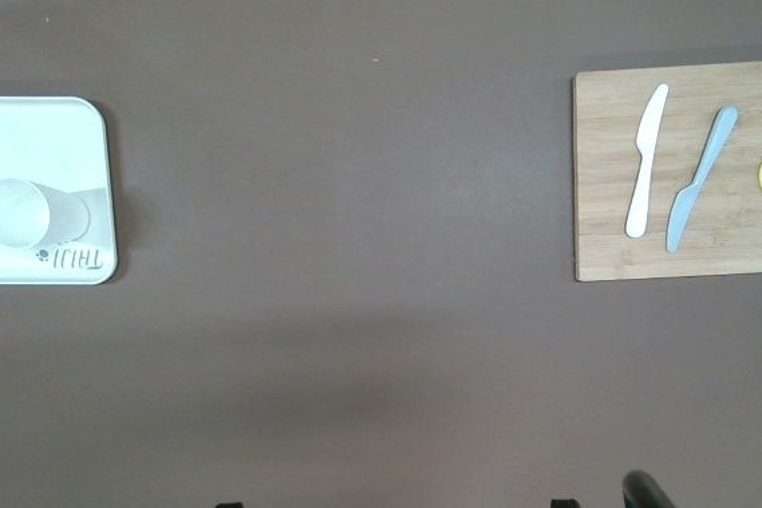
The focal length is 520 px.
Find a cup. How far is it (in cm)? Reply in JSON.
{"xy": [40, 216], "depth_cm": 59.0}
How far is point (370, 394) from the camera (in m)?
0.662
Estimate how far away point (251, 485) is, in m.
0.683
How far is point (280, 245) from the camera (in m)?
0.634
